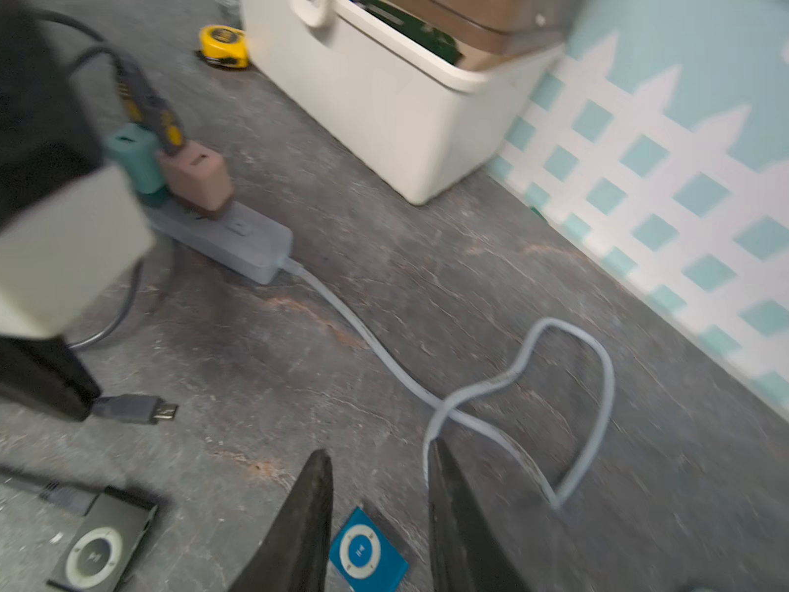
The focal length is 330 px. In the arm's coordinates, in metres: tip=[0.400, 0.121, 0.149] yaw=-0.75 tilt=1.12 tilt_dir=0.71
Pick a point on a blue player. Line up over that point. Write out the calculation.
Blue player: at (366, 556)
Where the gripper would land: (327, 515)
Offset right in the picture ≈ 0.023 m
Offset up in the picture ≈ -0.018 m
Picture right, in the arm's axes = (cos(yaw), sin(yaw)) = (cos(-0.75), sin(-0.75)) = (0.732, -0.682)
Picture up, in the arm's axes = (-sin(yaw), cos(yaw)) = (0.682, 0.732)
Move = offset right * picture right + offset up * picture up = 0.023 * (0.732, -0.682) + (-0.018) * (0.682, 0.732) = (0.005, -0.029) m
New position = tip + move = (0.400, 0.121) + (0.005, -0.029) = (0.405, 0.092) m
Distance to move = sqrt(0.005^2 + (-0.029)^2) = 0.029 m
Lined up already (within 0.02 m)? 0.029 >= 0.02, so no
